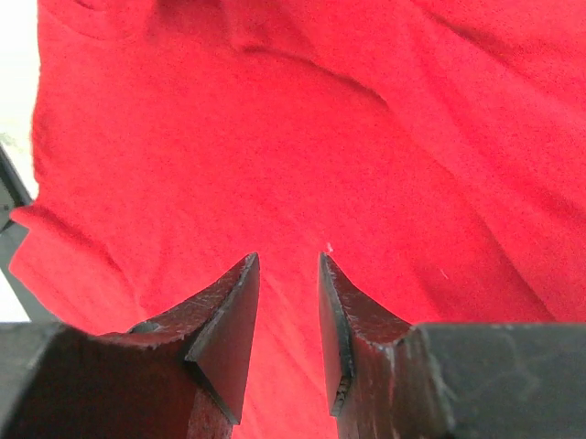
Measured from the fingertips, the red cloth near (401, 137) is 9.3 cm away.
